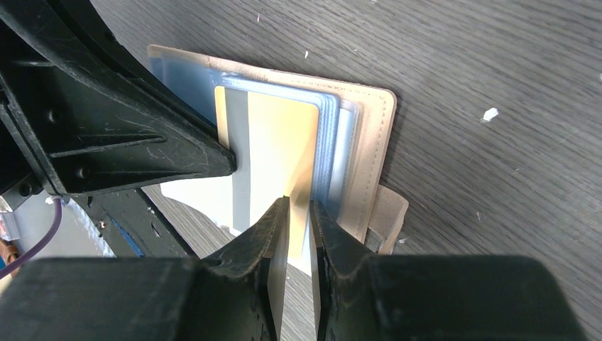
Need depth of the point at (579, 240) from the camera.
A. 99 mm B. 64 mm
A
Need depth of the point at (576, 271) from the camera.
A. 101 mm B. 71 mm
A
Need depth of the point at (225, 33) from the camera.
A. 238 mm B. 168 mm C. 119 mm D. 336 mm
B
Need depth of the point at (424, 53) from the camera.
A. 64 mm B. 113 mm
B
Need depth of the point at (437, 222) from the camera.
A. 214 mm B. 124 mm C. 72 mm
B
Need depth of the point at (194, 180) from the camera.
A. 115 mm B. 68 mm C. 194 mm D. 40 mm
C
